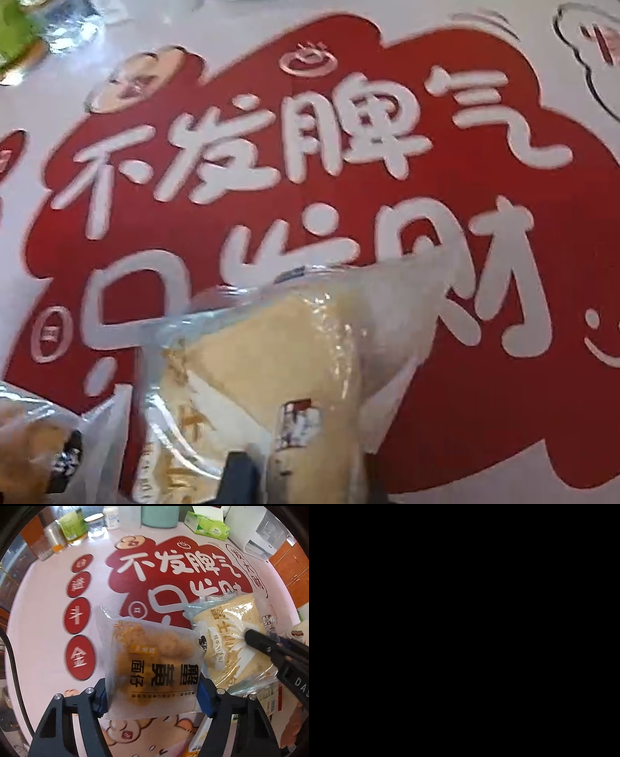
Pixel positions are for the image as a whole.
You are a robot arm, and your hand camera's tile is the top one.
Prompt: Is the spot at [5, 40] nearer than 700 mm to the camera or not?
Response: yes

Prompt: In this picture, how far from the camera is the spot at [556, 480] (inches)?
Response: 5.3 in

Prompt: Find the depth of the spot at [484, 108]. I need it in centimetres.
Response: 23.2 cm

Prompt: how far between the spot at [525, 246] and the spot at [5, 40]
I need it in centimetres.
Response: 44.1 cm

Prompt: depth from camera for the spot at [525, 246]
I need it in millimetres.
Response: 186 mm

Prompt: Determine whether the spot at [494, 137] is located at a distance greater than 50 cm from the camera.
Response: no

